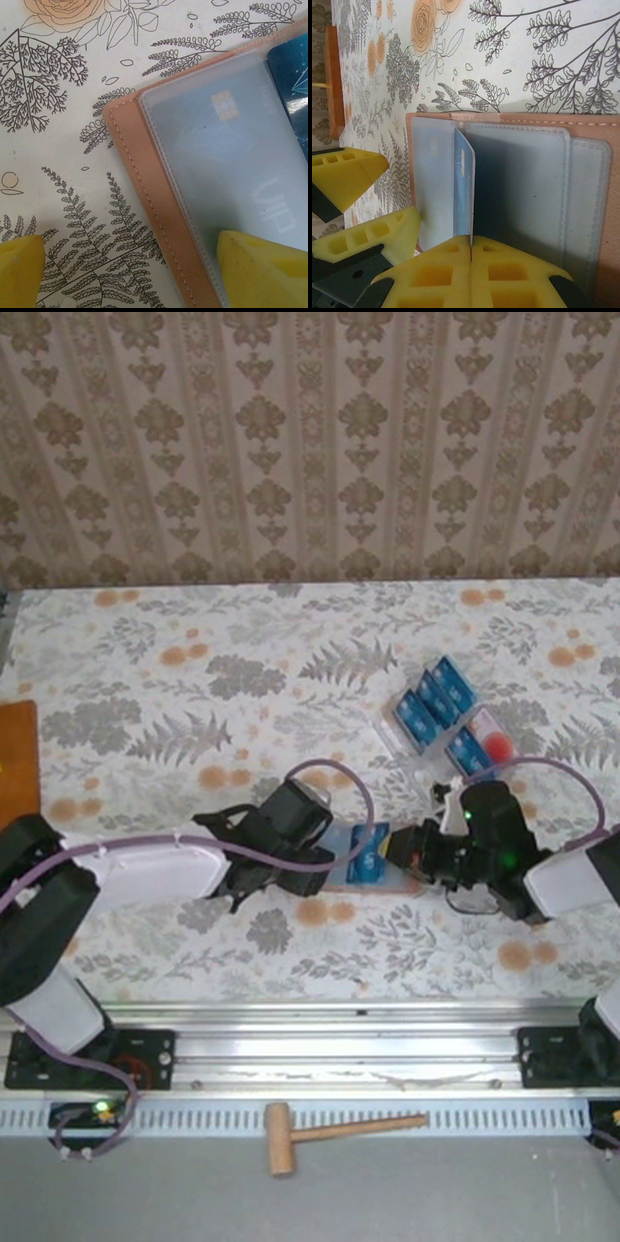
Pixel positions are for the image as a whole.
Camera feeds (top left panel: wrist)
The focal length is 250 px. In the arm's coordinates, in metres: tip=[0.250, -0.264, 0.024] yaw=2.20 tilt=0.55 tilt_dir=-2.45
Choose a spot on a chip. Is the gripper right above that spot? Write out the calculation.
Chip: pixel (225, 106)
Spot straight below the gripper: (131, 239)
Offset right in the image ≈ 0.037 m
Offset up in the image ≈ 0.052 m
Image right, in the arm's axes = (cos(yaw), sin(yaw)) = (cos(2.20), sin(2.20)) = (-0.589, 0.808)
Image up, in the arm's axes = (-sin(yaw), cos(yaw)) = (-0.808, -0.589)
Move = offset right × image right + offset up × image up = 0.037 × (-0.589, 0.808) + 0.052 × (-0.808, -0.589) = (-0.064, -0.001) m
New position = tip + move = (0.250, -0.264) + (-0.064, -0.001) = (0.186, -0.265) m
Distance to move = √((-0.064)² + (-0.001)²) = 0.064 m
Lined up (within 0.02 m)? 0.064 ≥ 0.02, so no
